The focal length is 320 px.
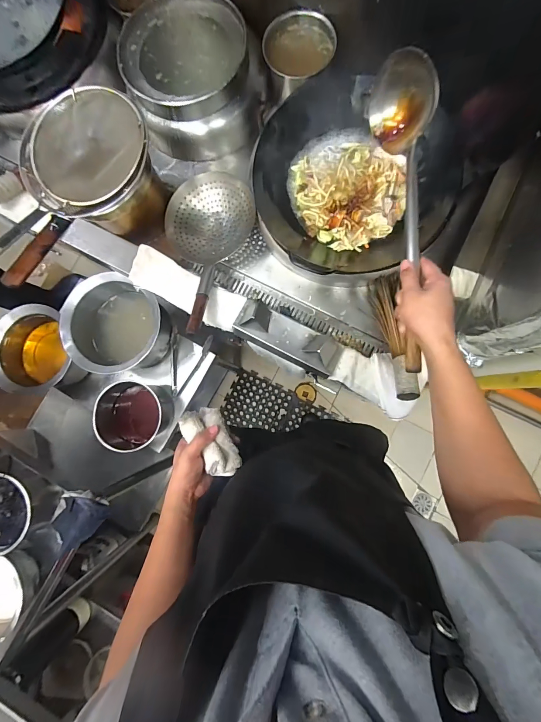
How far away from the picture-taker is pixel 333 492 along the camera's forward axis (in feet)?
0.97

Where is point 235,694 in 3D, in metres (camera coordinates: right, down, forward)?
(-0.020, 0.196, 0.196)

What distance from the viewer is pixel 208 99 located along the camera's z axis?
73.4cm

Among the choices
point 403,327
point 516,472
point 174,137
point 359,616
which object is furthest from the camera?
point 174,137

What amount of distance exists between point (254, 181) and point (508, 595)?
73.2 cm

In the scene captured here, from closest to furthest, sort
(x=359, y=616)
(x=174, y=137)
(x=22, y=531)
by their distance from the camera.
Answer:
(x=359, y=616) < (x=22, y=531) < (x=174, y=137)

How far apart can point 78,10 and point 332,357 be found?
100.7 centimetres

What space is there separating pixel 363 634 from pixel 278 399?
52.21 inches

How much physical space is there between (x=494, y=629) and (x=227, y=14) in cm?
107.5

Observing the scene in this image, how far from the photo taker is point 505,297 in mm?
571

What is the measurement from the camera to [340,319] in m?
0.82

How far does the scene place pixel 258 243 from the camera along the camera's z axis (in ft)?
2.72

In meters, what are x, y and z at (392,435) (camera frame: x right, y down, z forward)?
(0.556, 0.338, 1.476)

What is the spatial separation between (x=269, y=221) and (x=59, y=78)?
642 mm

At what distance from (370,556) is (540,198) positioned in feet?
2.31

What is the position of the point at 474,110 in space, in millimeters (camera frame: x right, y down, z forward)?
(382, -471, 585)

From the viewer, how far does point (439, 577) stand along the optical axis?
0.683 ft

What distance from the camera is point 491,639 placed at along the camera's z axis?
167 mm

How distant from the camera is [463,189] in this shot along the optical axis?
0.71 metres

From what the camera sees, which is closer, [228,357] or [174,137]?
[174,137]

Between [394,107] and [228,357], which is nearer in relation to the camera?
[394,107]

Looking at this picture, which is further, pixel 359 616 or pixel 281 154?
pixel 281 154

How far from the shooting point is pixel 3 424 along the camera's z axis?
61.17 inches
